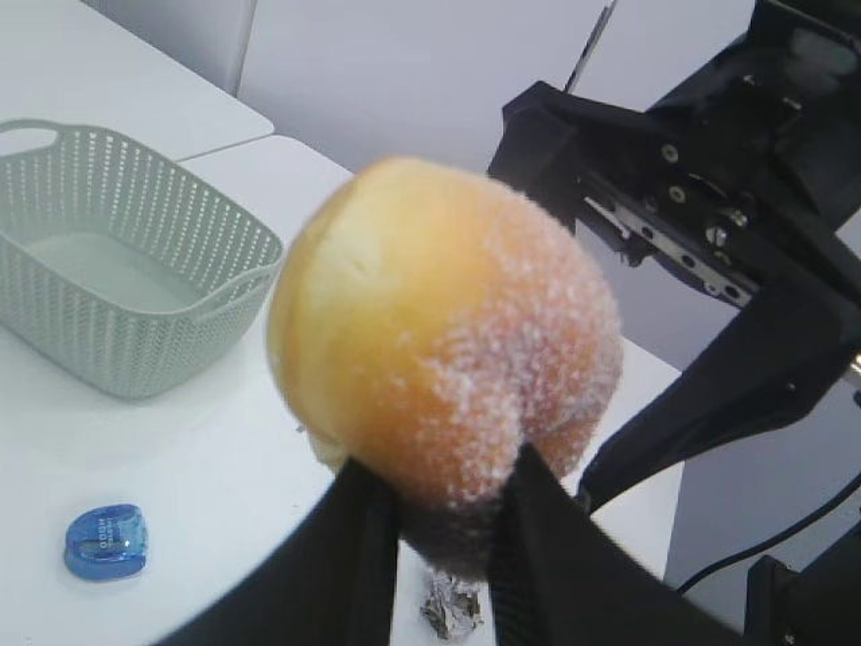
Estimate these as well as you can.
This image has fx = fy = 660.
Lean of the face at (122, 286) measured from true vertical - 89 deg
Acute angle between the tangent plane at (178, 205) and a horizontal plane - 80 deg
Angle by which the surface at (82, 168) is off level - 76 deg
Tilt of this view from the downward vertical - 55 deg
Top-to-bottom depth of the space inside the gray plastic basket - 0.090 metres
